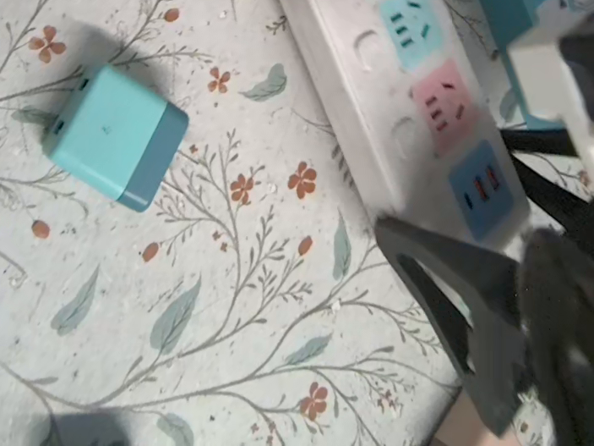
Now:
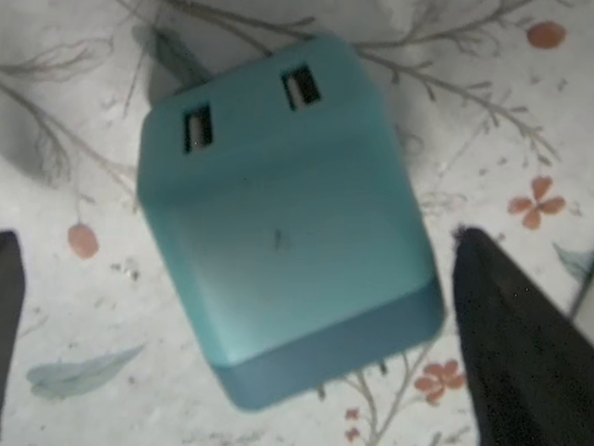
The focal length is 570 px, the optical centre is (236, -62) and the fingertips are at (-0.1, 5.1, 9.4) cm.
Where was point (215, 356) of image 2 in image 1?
[111, 194]
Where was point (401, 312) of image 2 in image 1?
[168, 123]
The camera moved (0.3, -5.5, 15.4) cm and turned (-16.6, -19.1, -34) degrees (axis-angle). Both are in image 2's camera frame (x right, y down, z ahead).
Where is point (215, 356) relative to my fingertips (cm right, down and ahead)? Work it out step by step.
Match in image 1: (111, 194)
Lens distortion: small
Corrected for the turn = (111, 194) rotated by (16.6, 19.1, 34) degrees = (232, -33)
Disparity in y = -33 - 356 = -389 px
Pixels from centre = -33 - (-62) = 29 px
Depth = (focal length * move down - pixels from centre * move ahead) / disparity = (570 * (-5.5) - 29 * 15.4) / (-389) = (-3135 - 446.6) / (-389) = -3581.6 / (-389) = 9.2 cm
Right of the camera: about -0.3 cm
Down from the camera: about 6.3 cm
Offset = (right, down, depth) - fingertips = (-0.3, 6.3, 9.2) - (-0.1, 5.1, 9.4) = (-0.2, 1.2, -0.2) cm
Between the fingers? maybe
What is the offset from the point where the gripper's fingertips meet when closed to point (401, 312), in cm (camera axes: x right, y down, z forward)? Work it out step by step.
Match in image 1: (168, 123)
Lens distortion: small
Corrected for the turn = (168, 123) rotated by (16.6, 19.1, 34) degrees = (308, -53)
Disparity in y = -53 - 312 = -365 px
Pixels from centre = -53 - (-62) = 9 px
Depth = (focal length * move down - pixels from centre * move ahead) / disparity = (570 * (-5.5) - 9 * 15.4) / (-365) = (-3135 - 138.6) / (-365) = -3273.6 / (-365) = 9.0 cm
Right of the camera: about 2.6 cm
Down from the camera: about 5.5 cm
Offset = (right, down, depth) - fingertips = (2.6, 5.5, 9.0) - (-0.1, 5.1, 9.4) = (2.7, 0.4, -0.4) cm
Between the fingers? maybe
